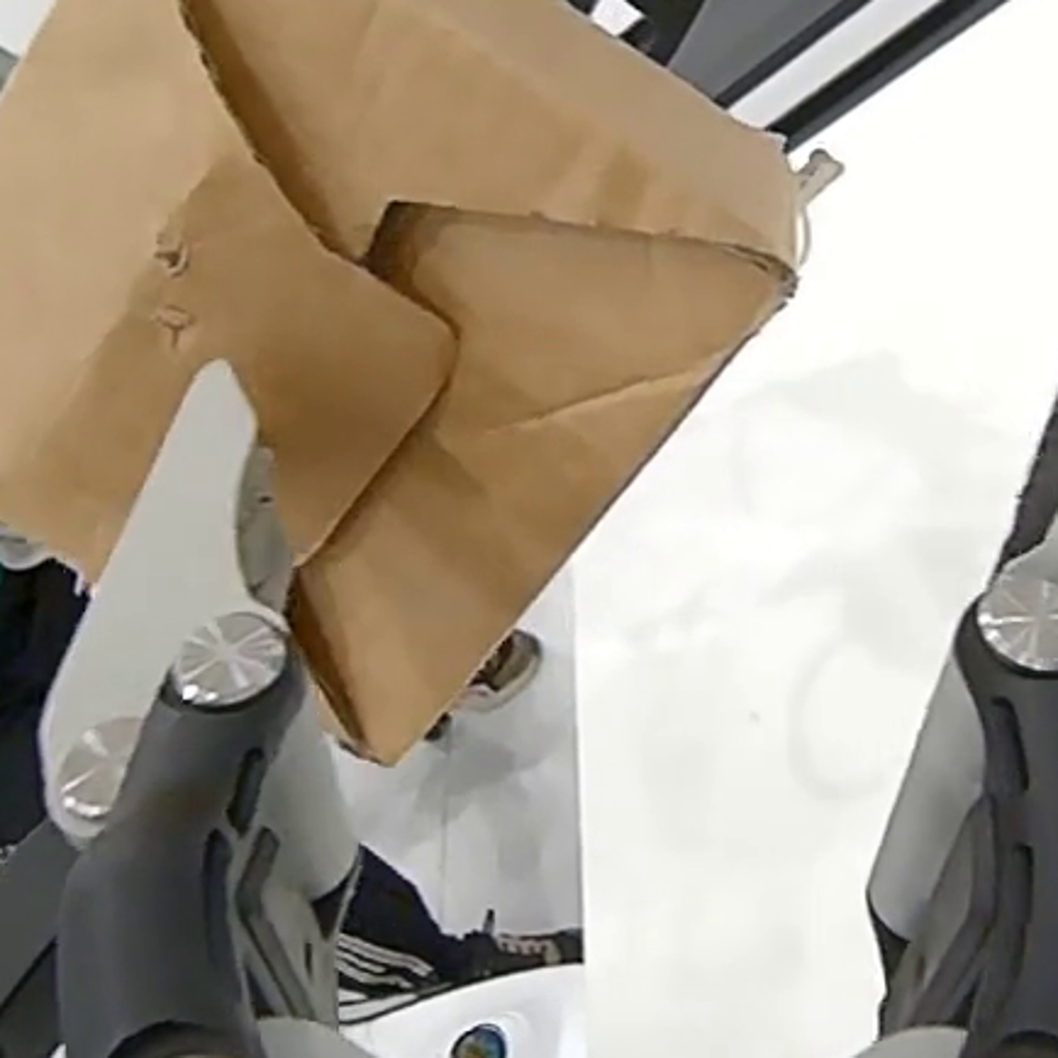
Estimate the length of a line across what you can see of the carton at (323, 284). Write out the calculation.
True span ≈ 8.0 cm
Endpoints: (9, 84), (630, 479)
Apparent span = √((630 - 9)² + (479 - 84)²) = 736 px
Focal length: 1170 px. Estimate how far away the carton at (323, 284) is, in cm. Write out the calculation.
Depth = focal length × true span / apparent span = 1170 × 8.0 / 736 = 12.7 cm
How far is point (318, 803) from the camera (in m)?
0.093
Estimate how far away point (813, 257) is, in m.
0.602
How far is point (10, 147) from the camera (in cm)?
13.1
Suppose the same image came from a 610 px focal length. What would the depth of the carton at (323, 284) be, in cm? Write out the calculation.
Depth = focal length × true span / apparent span = 610 × 8.0 / 736 = 6.6 cm
